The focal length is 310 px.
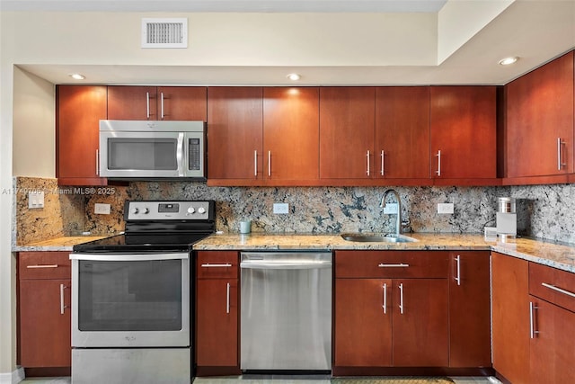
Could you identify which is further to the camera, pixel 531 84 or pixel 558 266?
pixel 531 84

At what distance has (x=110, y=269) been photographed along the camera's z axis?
6.72ft

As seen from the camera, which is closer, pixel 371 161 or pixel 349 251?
pixel 349 251

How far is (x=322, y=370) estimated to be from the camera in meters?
2.13

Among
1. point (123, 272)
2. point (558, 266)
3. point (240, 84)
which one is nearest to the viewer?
point (558, 266)

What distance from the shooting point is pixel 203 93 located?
98.0 inches

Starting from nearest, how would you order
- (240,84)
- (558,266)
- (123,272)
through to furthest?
(558,266) < (123,272) < (240,84)

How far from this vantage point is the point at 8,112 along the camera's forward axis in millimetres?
2113

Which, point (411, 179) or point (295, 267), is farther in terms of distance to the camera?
point (411, 179)

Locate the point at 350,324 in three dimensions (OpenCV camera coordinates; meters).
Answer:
(0.43, 0.89, 2.10)

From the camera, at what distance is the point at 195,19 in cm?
211

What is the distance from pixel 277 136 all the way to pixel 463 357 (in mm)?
2049

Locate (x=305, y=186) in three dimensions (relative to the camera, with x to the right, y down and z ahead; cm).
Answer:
(15, -5, 267)

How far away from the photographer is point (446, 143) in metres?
2.49

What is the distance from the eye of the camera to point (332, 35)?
2117mm

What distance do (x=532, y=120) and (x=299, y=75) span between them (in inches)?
66.4

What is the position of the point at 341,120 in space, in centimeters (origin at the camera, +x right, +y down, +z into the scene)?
(44, -57, 249)

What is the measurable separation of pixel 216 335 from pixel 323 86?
2.02 meters

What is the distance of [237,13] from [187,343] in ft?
7.35

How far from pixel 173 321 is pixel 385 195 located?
1.88 meters

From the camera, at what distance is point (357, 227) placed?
277 centimetres

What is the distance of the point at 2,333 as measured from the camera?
6.87 feet

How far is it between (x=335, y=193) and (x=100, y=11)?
222cm
